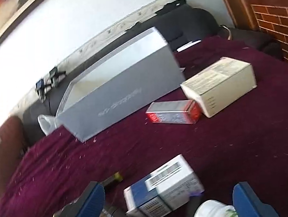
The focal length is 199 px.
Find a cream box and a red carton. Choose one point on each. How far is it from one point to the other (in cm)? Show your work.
Cream box: at (220, 85), depth ~ 27.5 cm
Red carton: at (172, 112), depth ~ 30.9 cm
Offset in the image plane ~ 7.8 cm
Depth offset = 30.9 - 27.5 = 3.4 cm
Total distance = sqrt(offset in the image plane**2 + depth offset**2) = sqrt(7.8**2 + 3.4**2) = 8.5 cm
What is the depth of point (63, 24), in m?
1.32
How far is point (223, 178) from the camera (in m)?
0.21
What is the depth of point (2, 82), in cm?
140.3
